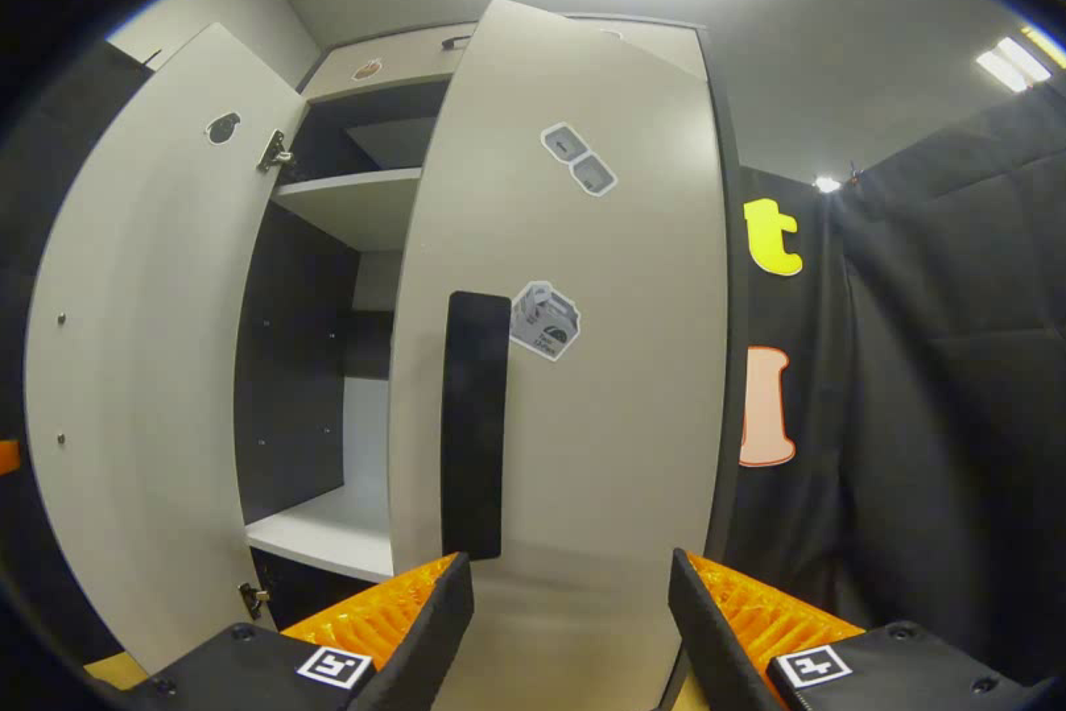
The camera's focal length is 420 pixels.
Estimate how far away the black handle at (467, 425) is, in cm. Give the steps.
Actual span ≈ 4.7 cm
Edge pixels: (440, 424), (505, 427)
Apparent span = sqrt((505 - 440)^2 + (427 - 424)^2) = 65 px
Depth = focal length * actual span / apparent span = 420 * 4.7 / 65 = 30.4 cm
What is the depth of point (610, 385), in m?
0.328
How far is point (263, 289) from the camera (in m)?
0.417
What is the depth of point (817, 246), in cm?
104.7
